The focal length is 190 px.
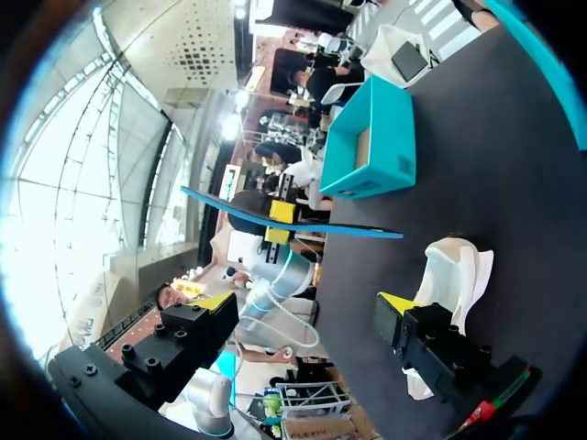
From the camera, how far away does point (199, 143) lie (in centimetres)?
526.6

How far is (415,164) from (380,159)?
11.0cm

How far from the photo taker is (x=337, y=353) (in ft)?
1.973

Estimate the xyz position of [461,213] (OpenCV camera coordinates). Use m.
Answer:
(0.283, -0.023, 0.269)

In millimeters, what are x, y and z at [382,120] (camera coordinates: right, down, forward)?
(177, -248, 383)

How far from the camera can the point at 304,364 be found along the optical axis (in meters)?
2.054

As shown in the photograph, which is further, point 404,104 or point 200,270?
point 200,270

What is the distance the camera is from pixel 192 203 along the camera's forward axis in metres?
6.104

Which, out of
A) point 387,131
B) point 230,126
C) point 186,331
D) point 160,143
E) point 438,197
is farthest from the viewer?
point 230,126

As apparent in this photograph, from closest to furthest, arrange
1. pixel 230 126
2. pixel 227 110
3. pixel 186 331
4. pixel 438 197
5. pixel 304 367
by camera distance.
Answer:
pixel 186 331
pixel 438 197
pixel 304 367
pixel 227 110
pixel 230 126

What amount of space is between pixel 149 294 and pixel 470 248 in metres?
6.473

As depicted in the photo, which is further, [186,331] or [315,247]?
[315,247]

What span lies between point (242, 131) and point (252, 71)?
2138mm

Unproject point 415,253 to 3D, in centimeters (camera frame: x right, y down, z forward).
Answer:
(24.2, 6.2, 37.7)

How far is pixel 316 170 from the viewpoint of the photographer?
93.54 inches

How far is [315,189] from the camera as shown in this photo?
96.01 inches

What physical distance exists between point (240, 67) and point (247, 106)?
1.432m

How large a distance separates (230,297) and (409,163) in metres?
0.459

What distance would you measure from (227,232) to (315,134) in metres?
4.827

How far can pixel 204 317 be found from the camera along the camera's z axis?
0.237 feet

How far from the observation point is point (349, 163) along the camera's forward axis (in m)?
0.752

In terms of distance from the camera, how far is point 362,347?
473 millimetres

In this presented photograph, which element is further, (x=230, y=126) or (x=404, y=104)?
(x=230, y=126)
